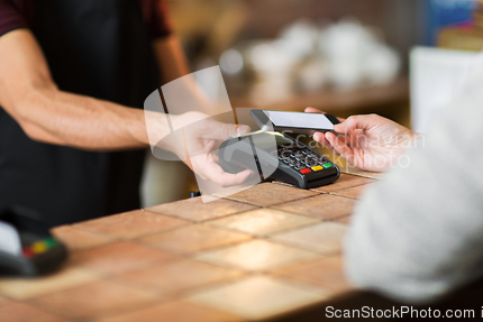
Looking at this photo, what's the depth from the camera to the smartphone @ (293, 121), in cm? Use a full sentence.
Measured from the camera, the smartphone @ (293, 121) is 118.4 centimeters away.
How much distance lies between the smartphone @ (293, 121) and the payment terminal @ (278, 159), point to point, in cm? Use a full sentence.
Going straight from the smartphone @ (293, 121) to the payment terminal @ (278, 159) covers 6.0 centimeters.
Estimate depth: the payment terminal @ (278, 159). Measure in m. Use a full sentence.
From where the picture was taken, the payment terminal @ (278, 159) is about 1.161 meters away.
